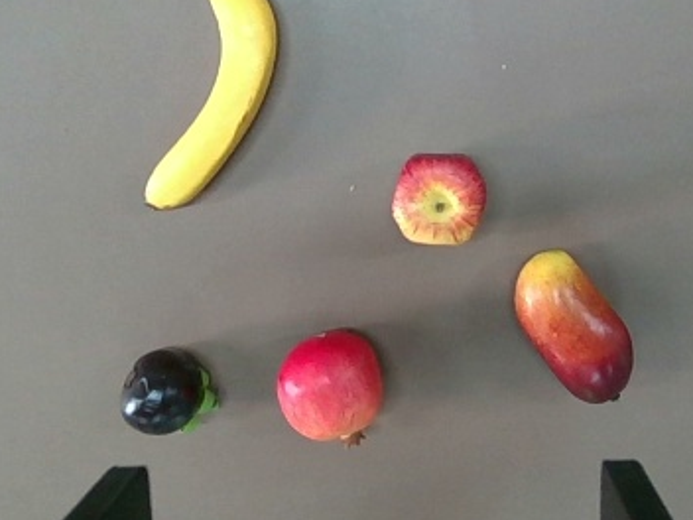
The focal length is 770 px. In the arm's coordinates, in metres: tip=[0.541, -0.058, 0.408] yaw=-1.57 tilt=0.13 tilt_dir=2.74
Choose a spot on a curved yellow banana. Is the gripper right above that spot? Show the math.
Curved yellow banana: pixel (193, 162)
Where the gripper would land: (439, 175)
Offset right in the picture ~ -0.175 m
Offset up in the picture ~ 0.008 m
Picture right, in the arm's axes = (cos(yaw), sin(yaw)) = (cos(-1.57), sin(-1.57)) = (0.001, -1.000)
Picture up, in the arm's axes = (-sin(yaw), cos(yaw)) = (1.000, 0.001)
Move = offset right * picture right + offset up * picture up = -0.175 * (0.001, -1.000) + 0.008 * (1.000, 0.001) = (0.008, 0.175) m
New position = tip + move = (0.541, -0.058) + (0.008, 0.175) = (0.549, 0.117) m
Distance to move = sqrt(0.008**2 + 0.175**2) = 0.175 m
Lined up (within 0.02 m)? 0.175 >= 0.02, so no
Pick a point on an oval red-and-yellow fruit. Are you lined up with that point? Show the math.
Oval red-and-yellow fruit: pixel (569, 322)
Where the gripper would land: (439, 175)
Offset right in the picture ~ 0.089 m
Offset up in the picture ~ -0.108 m
Picture right, in the arm's axes = (cos(yaw), sin(yaw)) = (cos(-1.57), sin(-1.57)) = (0.001, -1.000)
Picture up, in the arm's axes = (-sin(yaw), cos(yaw)) = (1.000, 0.001)
Move = offset right * picture right + offset up * picture up = 0.089 * (0.001, -1.000) + (-0.108) * (1.000, 0.001) = (-0.108, -0.089) m
New position = tip + move = (0.541, -0.058) + (-0.108, -0.089) = (0.433, -0.147) m
Distance to move = sqrt((-0.108)**2 + (-0.089)**2) = 0.140 m
Lined up (within 0.02 m)? 0.140 >= 0.02, so no
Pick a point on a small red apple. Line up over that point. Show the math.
Small red apple: pixel (438, 201)
Where the gripper would land: (439, 175)
Offset right in the picture ~ -0.002 m
Offset up in the picture ~ -0.018 m
Picture right, in the arm's axes = (cos(yaw), sin(yaw)) = (cos(-1.57), sin(-1.57)) = (0.001, -1.000)
Picture up, in the arm's axes = (-sin(yaw), cos(yaw)) = (1.000, 0.001)
Move = offset right * picture right + offset up * picture up = -0.002 * (0.001, -1.000) + (-0.018) * (1.000, 0.001) = (-0.018, 0.002) m
New position = tip + move = (0.541, -0.058) + (-0.018, 0.002) = (0.523, -0.056) m
Distance to move = sqrt((-0.018)**2 + 0.002**2) = 0.018 m
Lined up already (within 0.02 m)? 0.018 < 0.02, so yes
